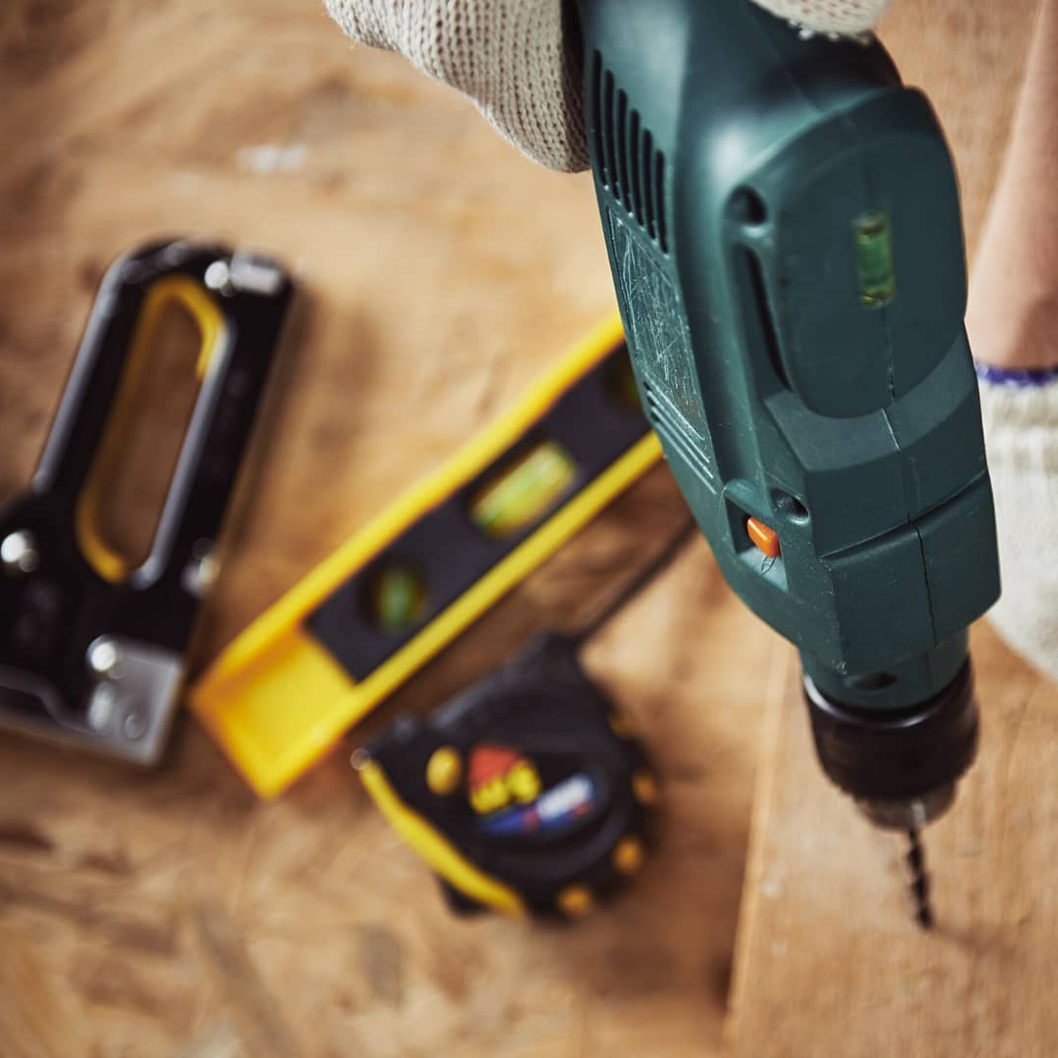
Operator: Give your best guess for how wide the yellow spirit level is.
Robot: 4.8 cm
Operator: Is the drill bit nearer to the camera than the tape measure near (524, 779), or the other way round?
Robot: the drill bit
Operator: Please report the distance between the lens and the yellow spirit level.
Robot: 68.5 cm
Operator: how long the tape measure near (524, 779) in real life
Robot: 14.5 cm
